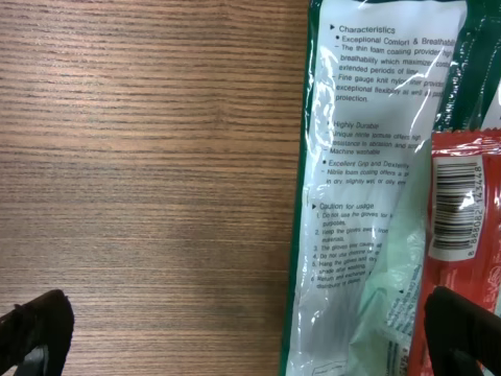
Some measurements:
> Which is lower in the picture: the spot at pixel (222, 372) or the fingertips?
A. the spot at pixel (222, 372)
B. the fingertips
A
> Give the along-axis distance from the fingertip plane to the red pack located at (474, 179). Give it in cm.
1.9 cm
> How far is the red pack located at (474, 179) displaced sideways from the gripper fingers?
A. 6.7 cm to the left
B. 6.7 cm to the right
B
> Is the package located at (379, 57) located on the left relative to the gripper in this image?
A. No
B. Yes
A
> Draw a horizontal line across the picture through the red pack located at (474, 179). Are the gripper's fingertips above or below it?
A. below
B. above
A
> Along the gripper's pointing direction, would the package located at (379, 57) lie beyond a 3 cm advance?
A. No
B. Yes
B
